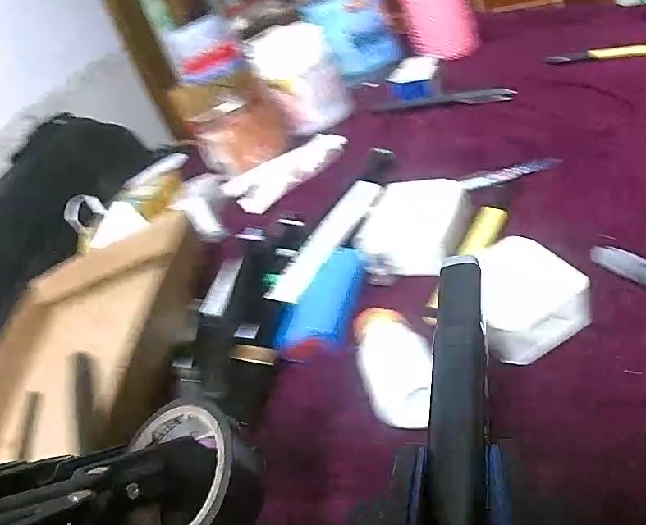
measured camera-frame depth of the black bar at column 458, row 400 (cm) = 12
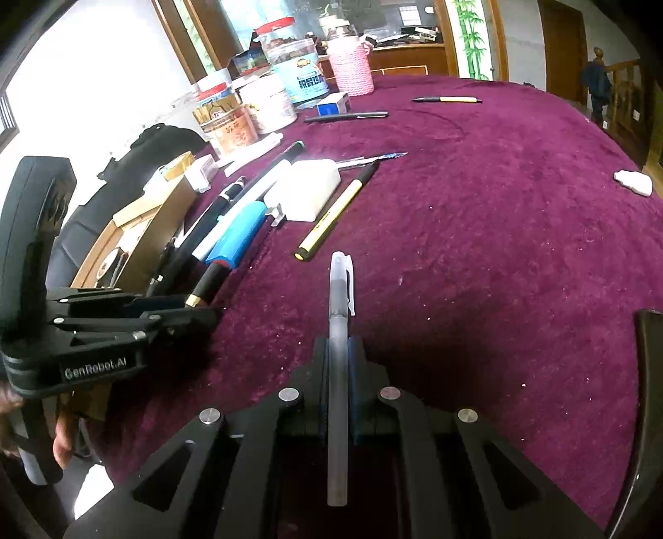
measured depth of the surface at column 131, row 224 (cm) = 32
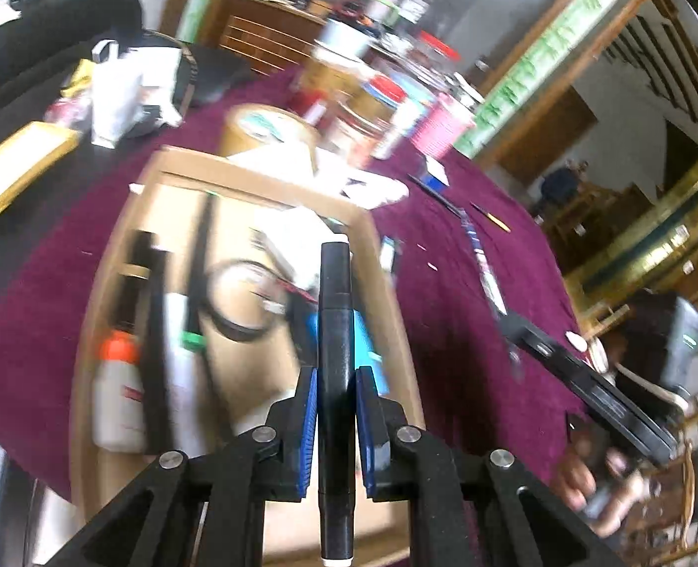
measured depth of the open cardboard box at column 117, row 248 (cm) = 15
